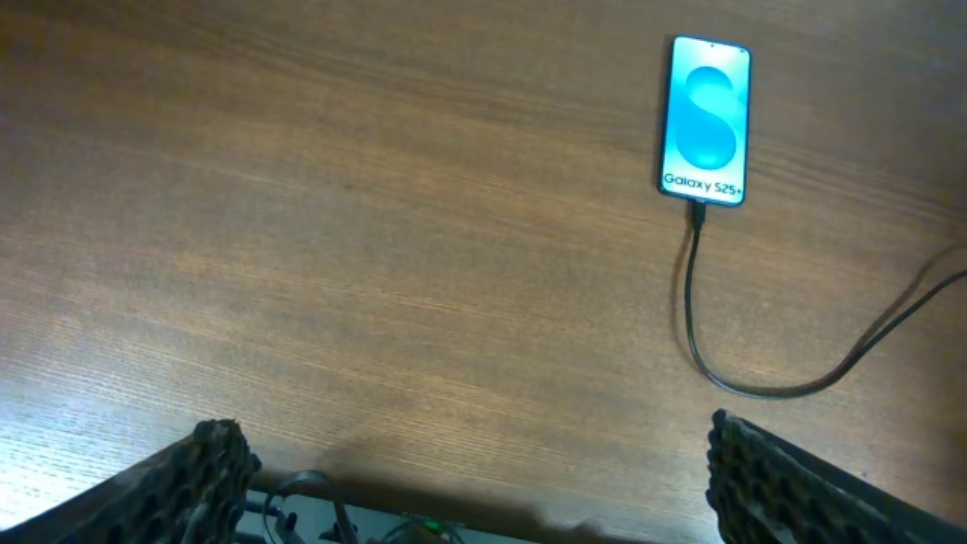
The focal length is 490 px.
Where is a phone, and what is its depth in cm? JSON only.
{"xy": [710, 74], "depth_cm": 44.0}
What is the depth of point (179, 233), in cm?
37.5
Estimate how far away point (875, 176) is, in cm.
44.3
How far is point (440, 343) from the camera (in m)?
0.376
